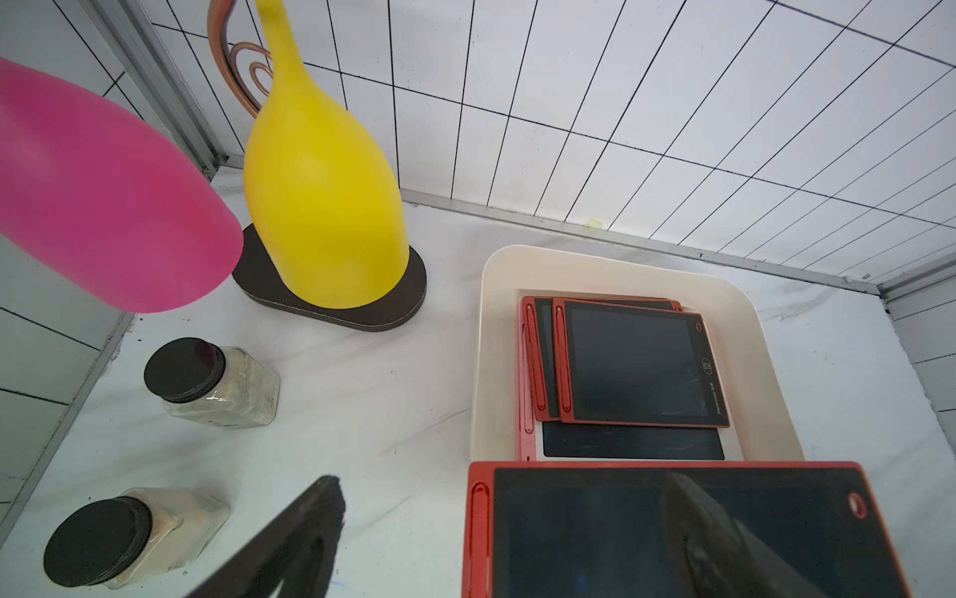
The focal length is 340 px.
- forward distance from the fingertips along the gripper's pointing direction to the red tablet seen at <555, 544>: 0.041 m.
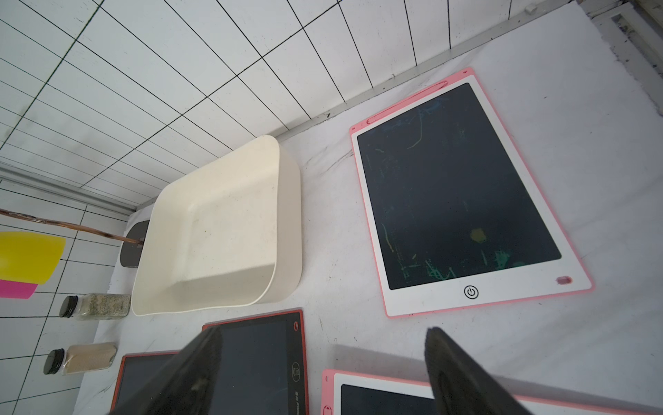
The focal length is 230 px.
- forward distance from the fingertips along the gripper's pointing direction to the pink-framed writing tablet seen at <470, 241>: 0.157 m.
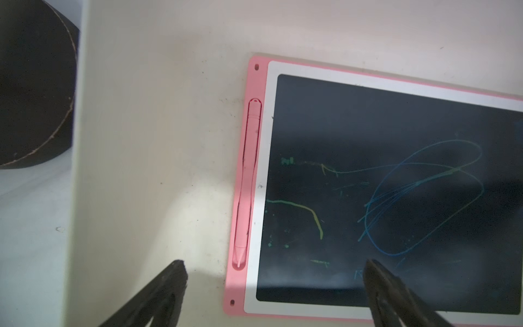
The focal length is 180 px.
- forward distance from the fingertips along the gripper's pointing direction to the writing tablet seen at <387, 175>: 0.061 m.
